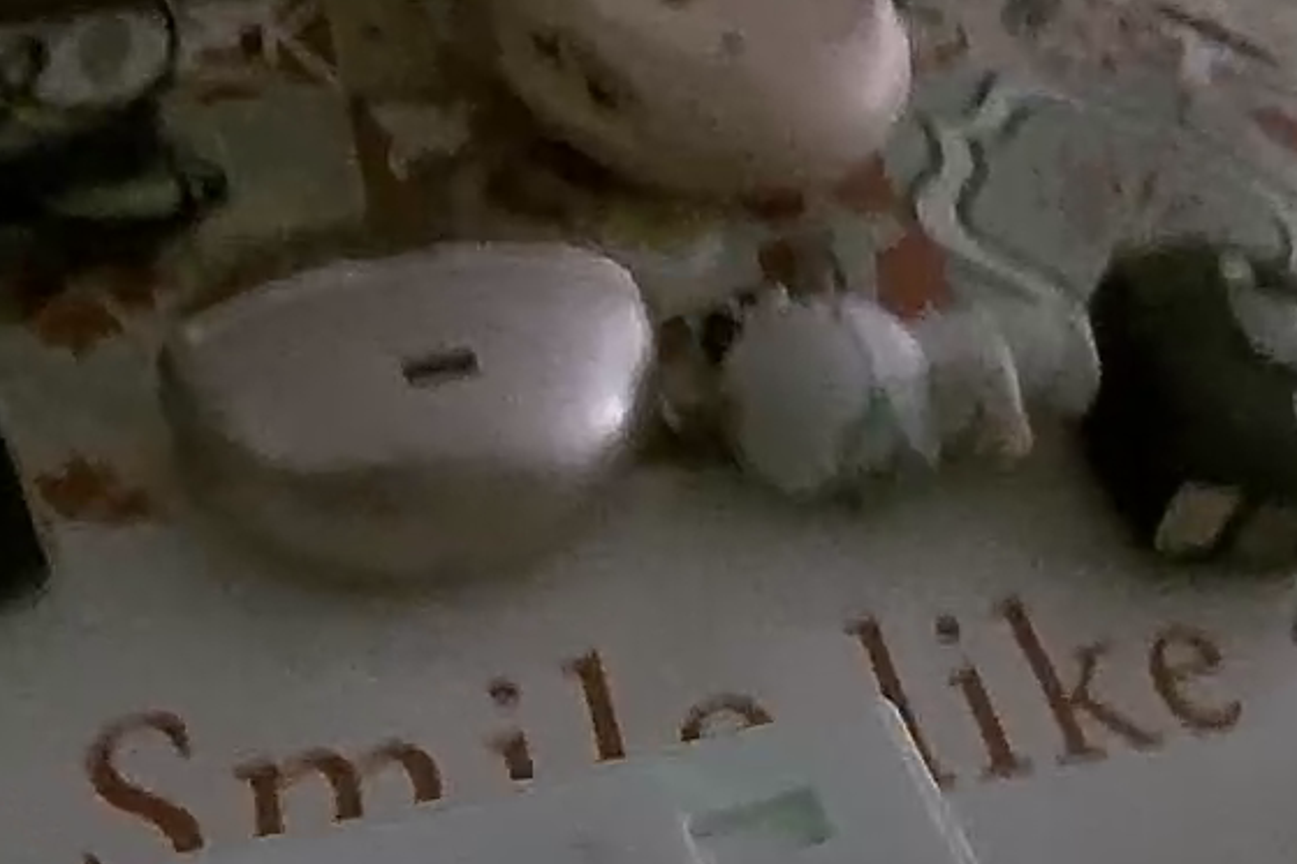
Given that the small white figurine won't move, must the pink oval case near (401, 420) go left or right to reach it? right
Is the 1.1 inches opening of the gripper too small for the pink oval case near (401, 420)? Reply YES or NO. YES
